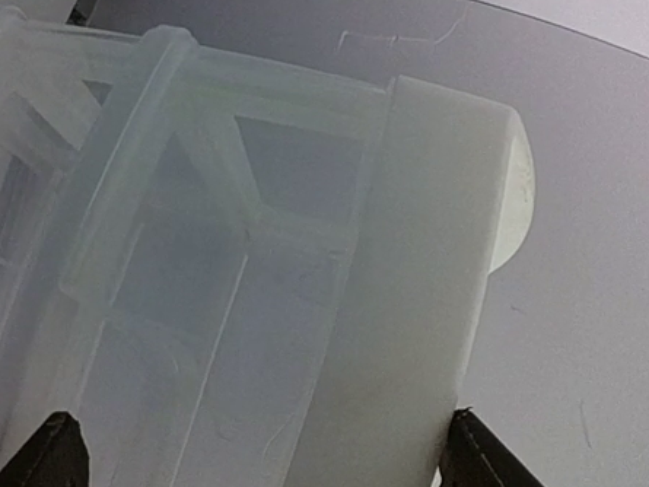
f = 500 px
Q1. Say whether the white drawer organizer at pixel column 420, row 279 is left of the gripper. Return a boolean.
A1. false

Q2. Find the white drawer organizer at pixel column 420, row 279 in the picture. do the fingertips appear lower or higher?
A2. lower

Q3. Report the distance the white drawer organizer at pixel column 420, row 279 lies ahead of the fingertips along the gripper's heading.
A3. 1.3 cm

